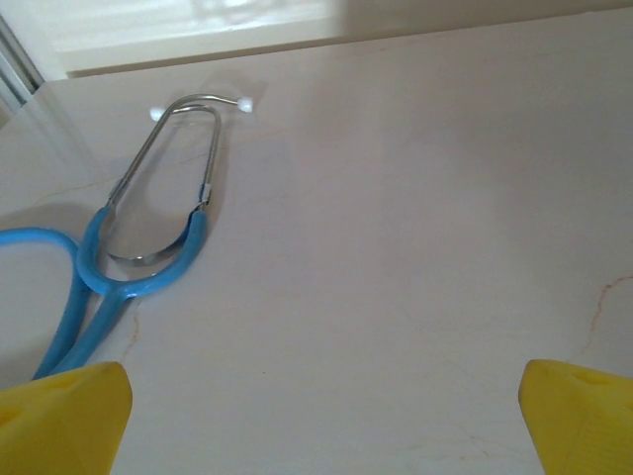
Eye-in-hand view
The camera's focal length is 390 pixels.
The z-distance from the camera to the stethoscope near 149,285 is 0.193 metres.
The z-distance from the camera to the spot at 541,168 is 0.231 metres.
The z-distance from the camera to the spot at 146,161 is 0.276 metres.
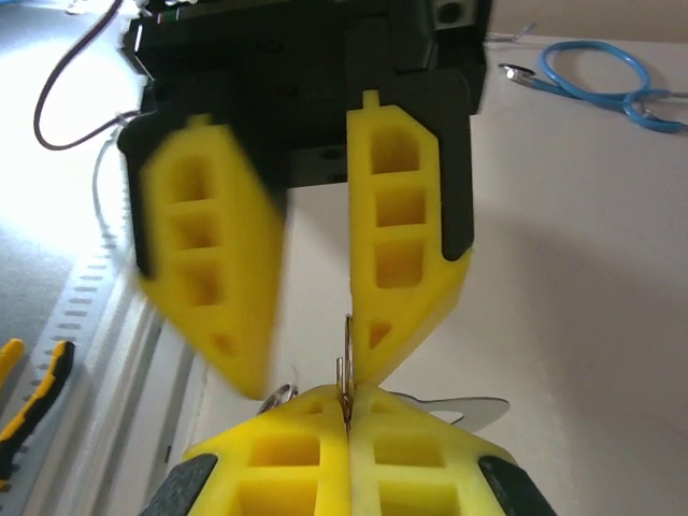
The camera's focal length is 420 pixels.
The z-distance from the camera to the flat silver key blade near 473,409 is 0.295 metres.
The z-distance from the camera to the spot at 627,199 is 0.417 metres.
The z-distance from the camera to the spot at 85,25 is 0.574 metres.
